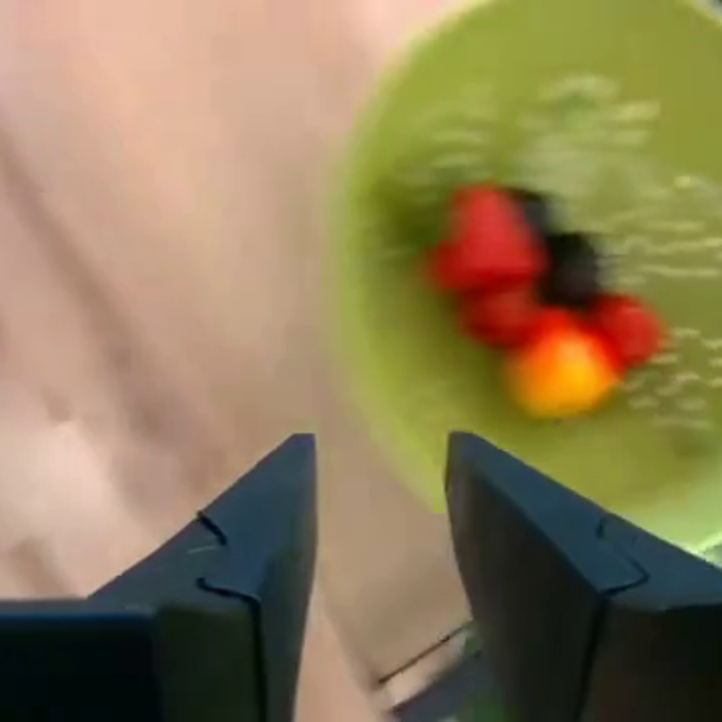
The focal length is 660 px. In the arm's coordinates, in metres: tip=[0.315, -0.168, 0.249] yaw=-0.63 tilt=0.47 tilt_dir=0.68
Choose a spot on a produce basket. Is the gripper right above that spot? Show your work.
Produce basket: at (608, 263)
Going straight down, the gripper lands at: (289, 438)
Error right in the image: about 0.099 m
Error up in the image: about 0.063 m
Image right, in the arm's axes = (cos(yaw), sin(yaw)) = (cos(-0.63), sin(-0.63)) = (0.808, -0.589)
Image up, in the arm's axes = (-sin(yaw), cos(yaw)) = (0.589, 0.808)
Move = error right * image right + error up * image up = 0.099 * (0.808, -0.589) + 0.063 * (0.589, 0.808) = (0.117, -0.007) m
New position = tip + move = (0.315, -0.168) + (0.117, -0.007) = (0.432, -0.175) m
Distance to move = sqrt(0.117^2 + (-0.007)^2) = 0.117 m
Lined up (within 0.02 m)? 0.117 >= 0.02, so no
